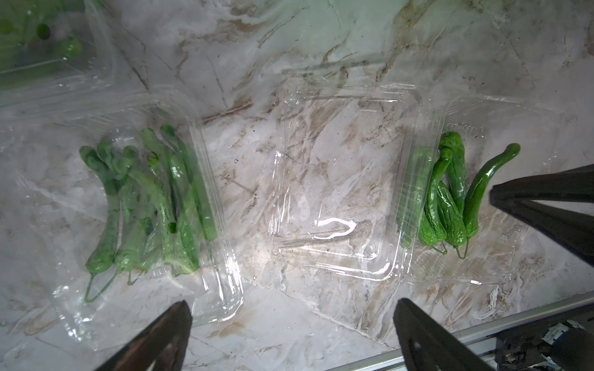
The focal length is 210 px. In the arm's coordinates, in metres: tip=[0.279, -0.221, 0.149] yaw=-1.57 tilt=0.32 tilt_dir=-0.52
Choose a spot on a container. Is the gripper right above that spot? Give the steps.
Container: pixel (54, 204)
Where the gripper would land: (273, 215)
Gap right in the image ≈ -0.206 m
Gap up in the image ≈ 0.020 m
Image right, in the arm's axes = (cos(yaw), sin(yaw)) = (cos(-1.57), sin(-1.57)) = (0.001, -1.000)
Image up, in the arm's axes = (-sin(yaw), cos(yaw)) = (1.000, 0.001)
Move = gap right * image right + gap up * image up = -0.206 * (0.001, -1.000) + 0.020 * (1.000, 0.001) = (0.020, 0.206) m
Goal = tip + move = (0.279, -0.221) + (0.020, 0.206) = (0.299, -0.015) m
Distance to move = sqrt(0.020^2 + 0.206^2) = 0.207 m
Lined up (within 0.02 m)? 0.207 >= 0.02, so no
